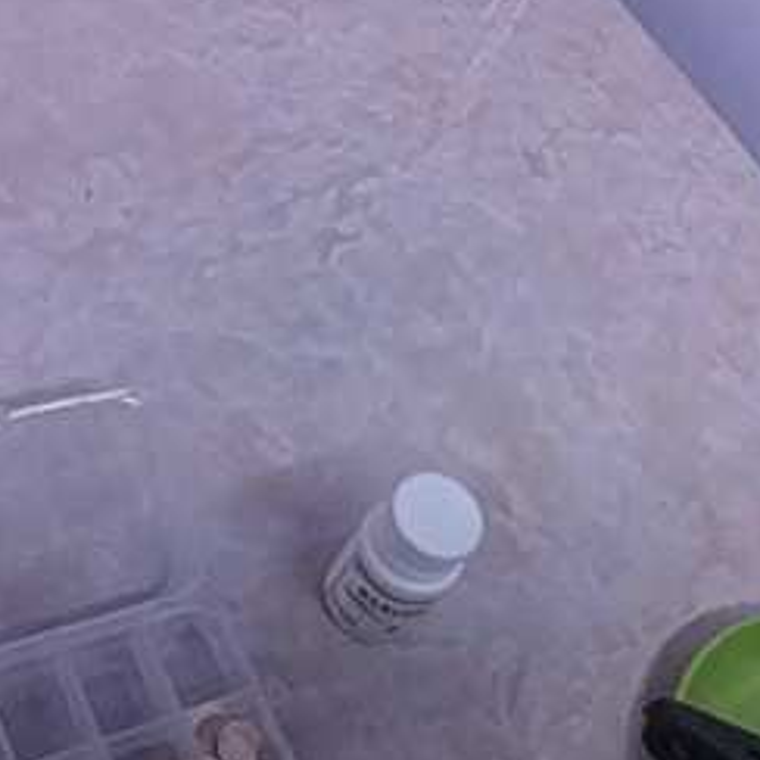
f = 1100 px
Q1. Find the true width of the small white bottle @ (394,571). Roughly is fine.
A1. Approx. 0.03 metres.

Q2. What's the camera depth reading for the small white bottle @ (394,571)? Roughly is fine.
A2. Approx. 0.32 metres.

